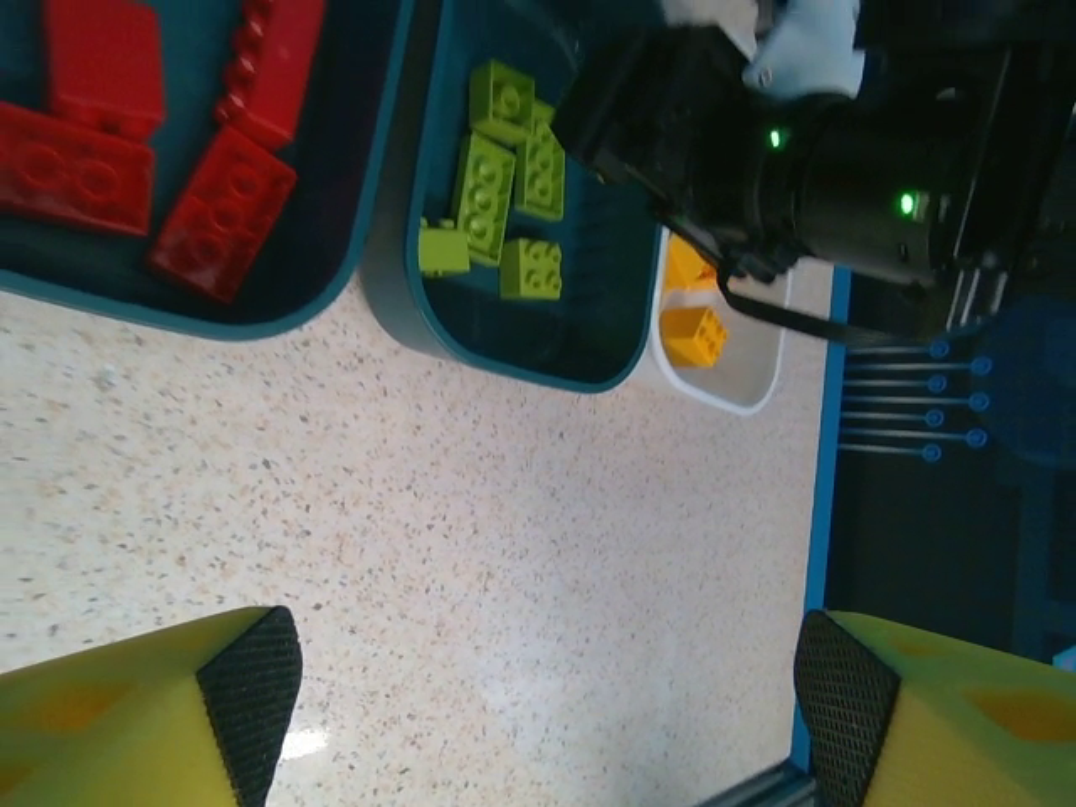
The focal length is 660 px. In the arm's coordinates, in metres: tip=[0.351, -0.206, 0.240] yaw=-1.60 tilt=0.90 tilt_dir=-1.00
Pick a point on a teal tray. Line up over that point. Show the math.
Teal tray: pixel (253, 328)
Where the gripper would land: (127, 483)
Gap right in the image ≈ 0.023 m
Gap up in the image ≈ 0.058 m
Image right, in the arm's axes = (cos(yaw), sin(yaw)) = (cos(-1.60), sin(-1.60)) = (-0.029, -1.000)
Image up, in the arm's axes = (-sin(yaw), cos(yaw)) = (1.000, -0.029)
Move = gap right × image right + gap up × image up = 0.023 × (-0.029, -1.000) + 0.058 × (1.000, -0.029) = (0.057, -0.025) m
Target = tip + move = (0.351, -0.206) + (0.057, -0.025) = (0.408, -0.231) m
Length of the move = √(0.057² + (-0.025)²) = 0.062 m
Lined up already (within 0.02 m)? 0.062 ≥ 0.02, so no
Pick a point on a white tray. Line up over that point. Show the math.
White tray: pixel (748, 390)
Where the gripper would land: (127, 483)
Gap right in the image ≈ 0.386 m
Gap up in the image ≈ 0.036 m
Image right, in the arm's axes = (cos(yaw), sin(yaw)) = (cos(-1.60), sin(-1.60)) = (-0.029, -1.000)
Image up, in the arm's axes = (-sin(yaw), cos(yaw)) = (1.000, -0.029)
Move = gap right × image right + gap up × image up = 0.386 × (-0.029, -1.000) + 0.036 × (1.000, -0.029) = (0.025, -0.387) m
Target = tip + move = (0.351, -0.206) + (0.025, -0.387) = (0.376, -0.593) m
Length of the move = √(0.025² + (-0.387)²) = 0.388 m
Lined up already (within 0.02 m)? 0.388 ≥ 0.02, so no
